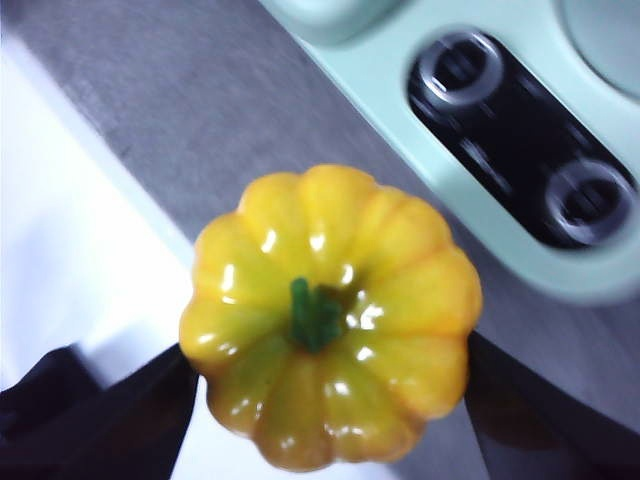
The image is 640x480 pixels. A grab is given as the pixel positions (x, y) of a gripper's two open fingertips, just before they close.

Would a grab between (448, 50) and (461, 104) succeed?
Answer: No

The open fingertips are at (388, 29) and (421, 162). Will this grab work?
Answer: No

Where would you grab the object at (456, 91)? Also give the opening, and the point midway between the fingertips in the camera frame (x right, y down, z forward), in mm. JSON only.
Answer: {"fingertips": [[450, 20], [451, 136]], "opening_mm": 55, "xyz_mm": [60, -77, 219]}

